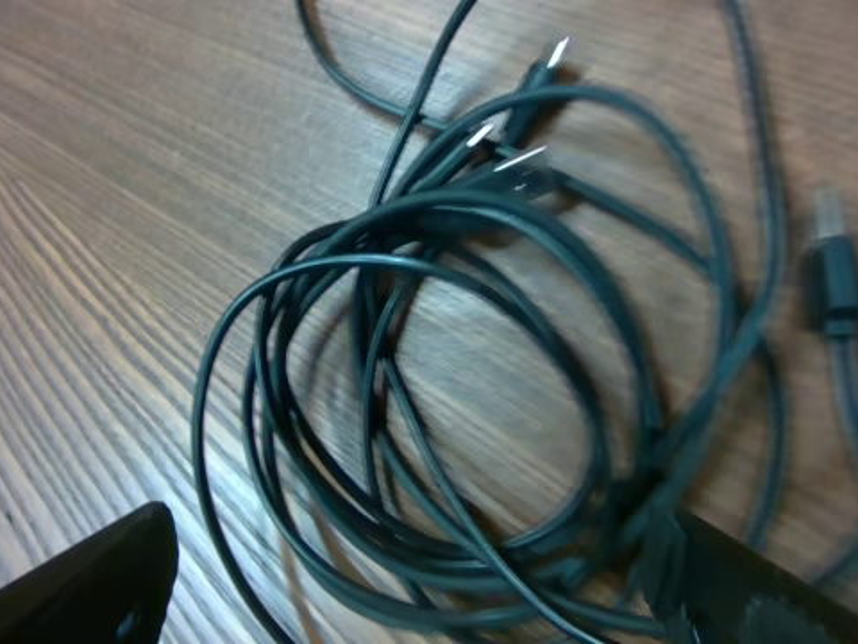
Teleop question: on the wrist feed, do I drive up or down to aim at the small plug at (x=830, y=265)? Tell me briefly.
=> It has to go up to point at the small plug at (x=830, y=265).
How far is the small plug at (x=830, y=265) laterally from where the fingertips are? Tell me briefly.
=> Roughly 8.8 centimeters right for the small plug at (x=830, y=265).
How far must you still advance to be level with the small plug at (x=830, y=265)? Tell me briefly.
=> Roughly 4.6 centimeters ahead of the tips.
